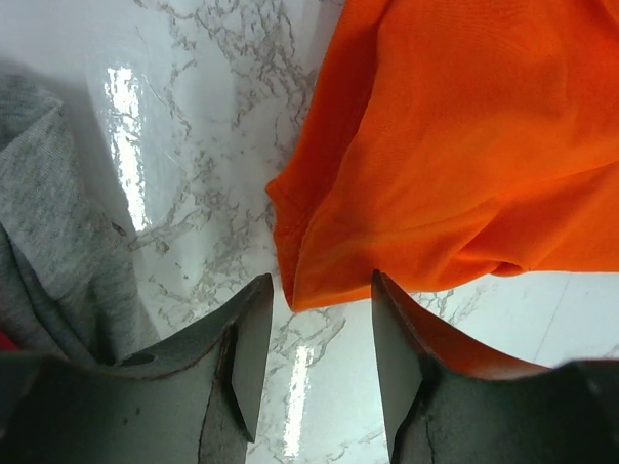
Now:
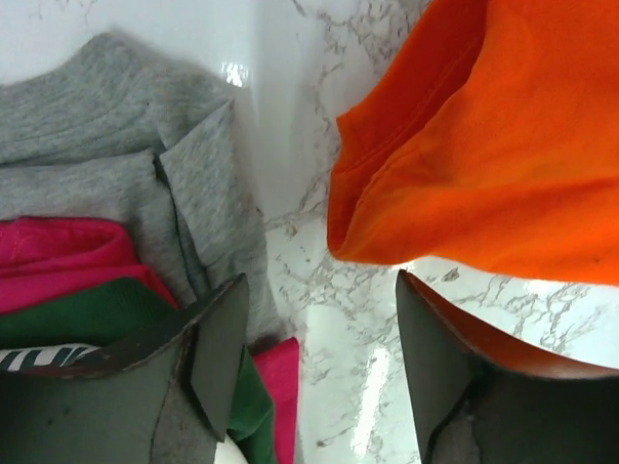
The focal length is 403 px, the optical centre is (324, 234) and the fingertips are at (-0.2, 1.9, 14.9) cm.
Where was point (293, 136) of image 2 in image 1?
[149, 143]
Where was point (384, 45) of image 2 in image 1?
[239, 40]
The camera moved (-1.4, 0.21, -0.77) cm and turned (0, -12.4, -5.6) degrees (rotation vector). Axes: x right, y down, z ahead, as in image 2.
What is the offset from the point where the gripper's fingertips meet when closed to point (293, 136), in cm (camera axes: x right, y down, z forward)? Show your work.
Same point in image 1: (149, 143)
Lens distortion: small
With the camera's turn undone = (149, 143) rotated by (0, 12.4, 5.6) degrees = (254, 137)
Disparity in x = 254 - 293 = -39 px
Pixels from centre = 254 - 324 = -70 px
Depth = (focal length · move right - pixels from centre · move ahead) / disparity = (403 · (-1.4) - (-70) · (-0.77)) / (-39) = (-564.2 - 53.9) / (-39) = -618.1 / (-39) = 15.8 cm
Right of the camera = (x - centre x) · depth / focal length = (293 - 324) · 15.8 / 403 = -1.2 cm
Down from the camera = (y - centre y) · depth / focal length = (136 - 234) · 15.8 / 403 = -3.8 cm
Offset = (right, down, depth) - fingertips = (-1.2, -3.8, 15.8) - (-0.2, 1.9, 14.9) = (-1.0, -5.7, 0.9) cm
Between the fingers? no
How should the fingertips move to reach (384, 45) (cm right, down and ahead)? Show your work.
Same point in image 1: (239, 40)
Lens distortion: small
With the camera's turn undone = (239, 40) rotated by (0, 12.4, 5.6) degrees = (346, 40)
Disparity in x = 346 - 384 = -38 px
Pixels from centre = 346 - 324 = 22 px
Depth = (focal length · move right - pixels from centre · move ahead) / disparity = (403 · (-1.4) - 22 · (-0.77)) / (-38) = (-564.2 - (-16.94)) / (-38) = -547.26 / (-38) = 14.4 cm
Right of the camera = (x - centre x) · depth / focal length = (384 - 324) · 14.4 / 403 = 2.1 cm
Down from the camera = (y - centre y) · depth / focal length = (45 - 234) · 14.4 / 403 = -6.8 cm
Offset = (right, down, depth) - fingertips = (2.1, -6.8, 14.4) - (-0.2, 1.9, 14.9) = (2.3, -8.7, -0.5) cm
Between the fingers? no
